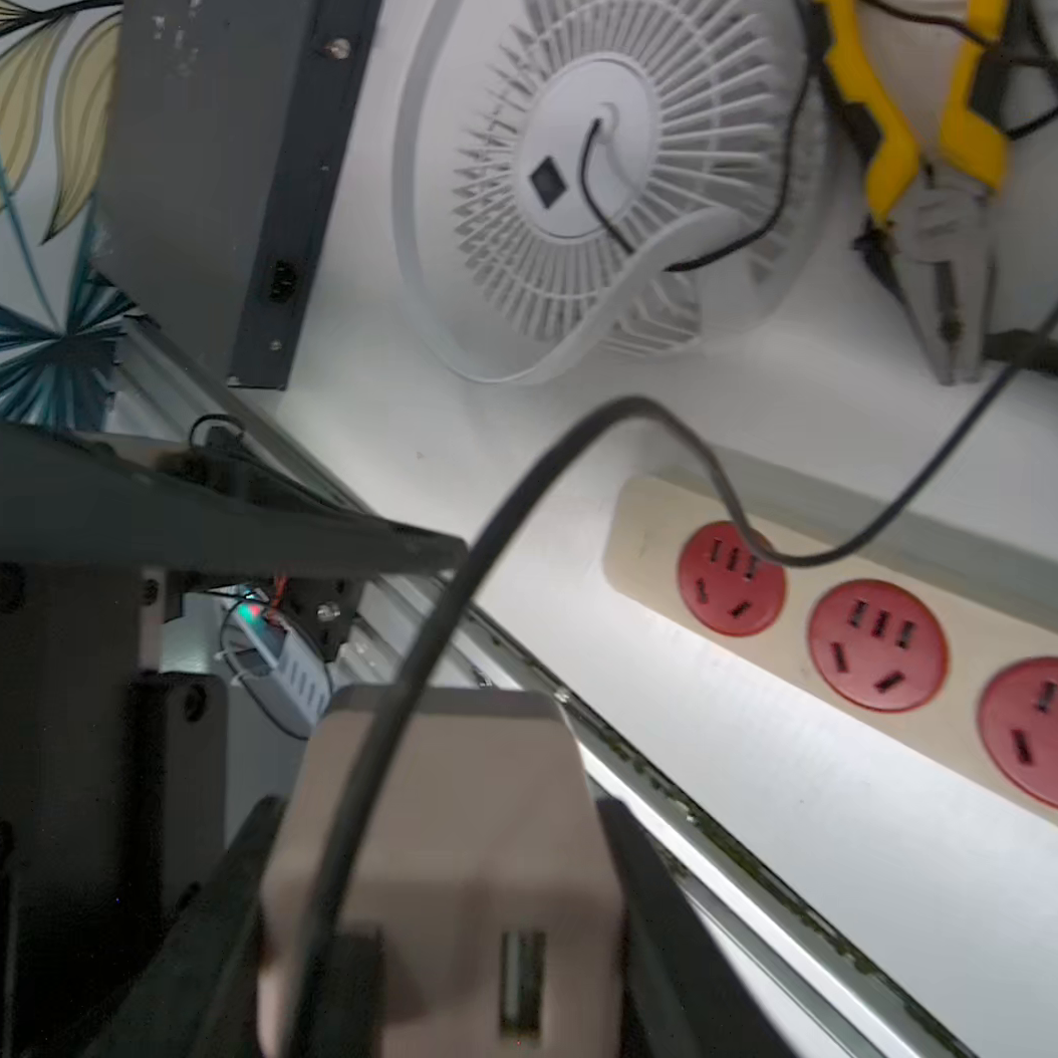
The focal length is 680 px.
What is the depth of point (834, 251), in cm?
23.7
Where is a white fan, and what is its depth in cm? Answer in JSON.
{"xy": [636, 47], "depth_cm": 22.0}
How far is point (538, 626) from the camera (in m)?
0.33
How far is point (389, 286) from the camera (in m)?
0.40
